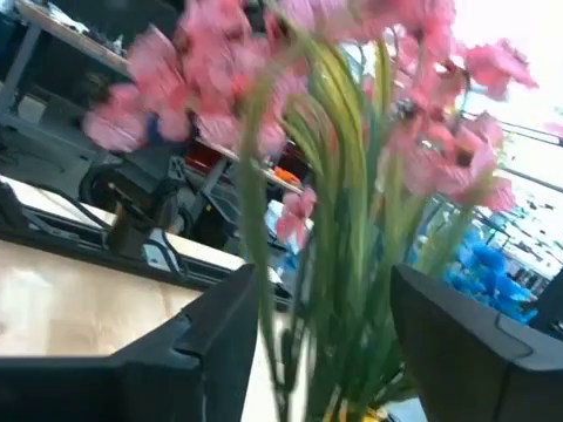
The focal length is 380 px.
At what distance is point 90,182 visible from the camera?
1987 mm

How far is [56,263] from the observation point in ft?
1.580

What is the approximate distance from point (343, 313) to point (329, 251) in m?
0.021

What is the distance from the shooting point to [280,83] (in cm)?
11.4

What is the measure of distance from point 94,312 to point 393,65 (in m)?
0.444

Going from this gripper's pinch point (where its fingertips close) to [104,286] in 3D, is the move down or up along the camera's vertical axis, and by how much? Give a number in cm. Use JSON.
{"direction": "down", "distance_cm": 7.9}

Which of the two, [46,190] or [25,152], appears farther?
[25,152]

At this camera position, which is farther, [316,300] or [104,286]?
[104,286]

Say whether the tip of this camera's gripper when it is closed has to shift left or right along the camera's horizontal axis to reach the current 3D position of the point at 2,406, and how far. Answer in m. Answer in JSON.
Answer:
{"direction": "left", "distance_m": 0.039}

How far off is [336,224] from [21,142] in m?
3.011

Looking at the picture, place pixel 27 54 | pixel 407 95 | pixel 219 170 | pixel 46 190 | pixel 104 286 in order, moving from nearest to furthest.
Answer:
pixel 407 95 < pixel 104 286 < pixel 46 190 < pixel 27 54 < pixel 219 170

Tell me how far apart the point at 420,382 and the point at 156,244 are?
0.506m

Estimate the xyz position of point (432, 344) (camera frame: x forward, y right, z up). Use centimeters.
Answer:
(8.0, 3.2, -2.8)

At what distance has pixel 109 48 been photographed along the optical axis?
7.472 feet

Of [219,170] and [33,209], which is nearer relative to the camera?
[33,209]

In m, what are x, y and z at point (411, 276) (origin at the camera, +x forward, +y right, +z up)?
(0.096, 0.033, -0.017)

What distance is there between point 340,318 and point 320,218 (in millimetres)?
33

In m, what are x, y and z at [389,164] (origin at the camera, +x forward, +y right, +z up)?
(0.116, 0.033, 0.014)

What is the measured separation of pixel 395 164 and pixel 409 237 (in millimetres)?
24

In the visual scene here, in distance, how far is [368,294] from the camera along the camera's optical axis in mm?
121

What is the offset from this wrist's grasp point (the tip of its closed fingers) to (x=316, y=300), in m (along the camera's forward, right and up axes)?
(0.015, -0.001, -0.010)

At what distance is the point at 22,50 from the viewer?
207.2 cm

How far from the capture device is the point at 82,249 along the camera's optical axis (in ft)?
1.677

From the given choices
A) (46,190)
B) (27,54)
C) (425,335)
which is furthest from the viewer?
(27,54)

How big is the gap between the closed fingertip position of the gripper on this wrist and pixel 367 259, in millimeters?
19

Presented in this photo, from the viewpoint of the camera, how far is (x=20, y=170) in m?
2.351

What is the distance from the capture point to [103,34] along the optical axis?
2427 millimetres
